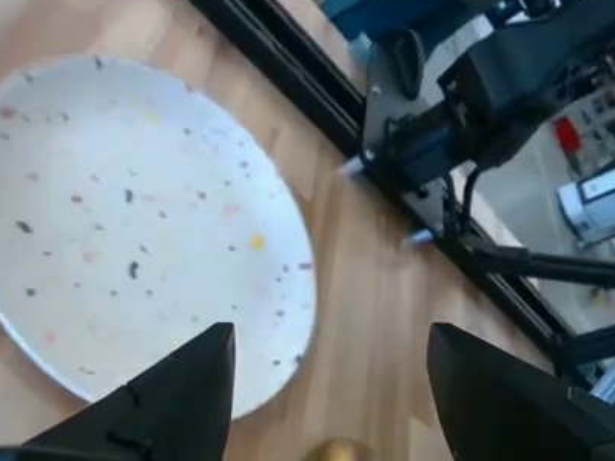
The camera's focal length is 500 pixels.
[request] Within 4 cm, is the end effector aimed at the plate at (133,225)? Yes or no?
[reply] No.
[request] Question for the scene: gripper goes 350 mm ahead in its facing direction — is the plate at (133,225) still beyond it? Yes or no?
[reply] No.
